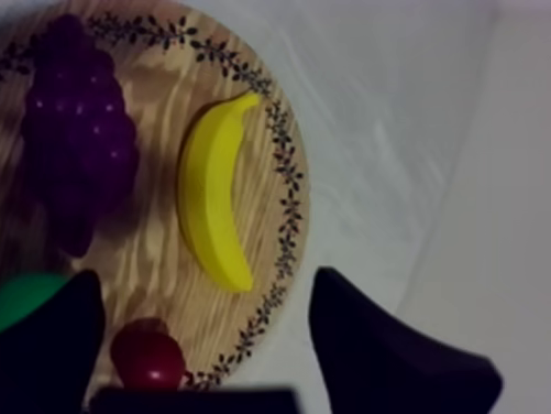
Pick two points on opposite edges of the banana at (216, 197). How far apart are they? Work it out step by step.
Actual size ~ 12.4 cm
Edges: (213, 281), (220, 102)
Size in pixels = sqrt((220 - 213)**2 + (281 - 102)**2) = 179 px
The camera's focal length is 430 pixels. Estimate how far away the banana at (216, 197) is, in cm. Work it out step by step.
Depth = focal length * actual size / size in pixels = 430 * 12.4 / 179 = 29.8 cm
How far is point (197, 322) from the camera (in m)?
0.320
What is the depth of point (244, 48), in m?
0.297
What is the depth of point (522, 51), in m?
0.550
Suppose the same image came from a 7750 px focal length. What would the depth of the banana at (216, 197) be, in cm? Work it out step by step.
Depth = focal length * actual size / size in pixels = 7750 * 12.4 / 179 = 536.9 cm
